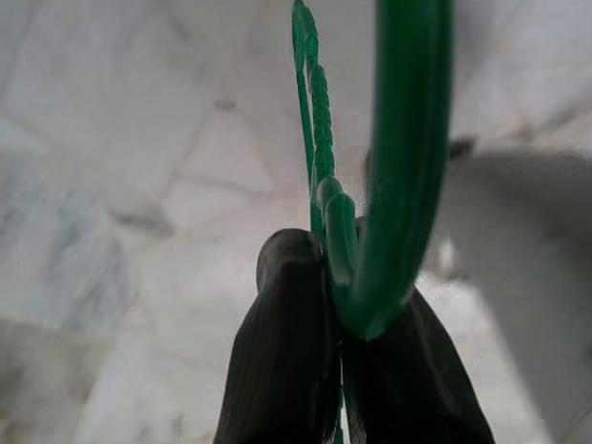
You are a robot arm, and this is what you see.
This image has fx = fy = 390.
For this image, determine the depth of point column 68, row 197. Roughly is fine.
roughly 27 inches
For this image, is point column 113, row 153 less than 60 inches away from the camera? Return a boolean.
true
distance from camera to point column 35, row 296? Roughly is fine.
roughly 30 inches
Give me the depth of point column 247, row 189. Roughly is fine.
roughly 25 inches
Which is at less depth: point column 87, row 322 or point column 103, row 188?
point column 103, row 188
What's the 3D distance point column 37, row 291 to point column 113, row 153? Roughly is fine.
roughly 13 inches
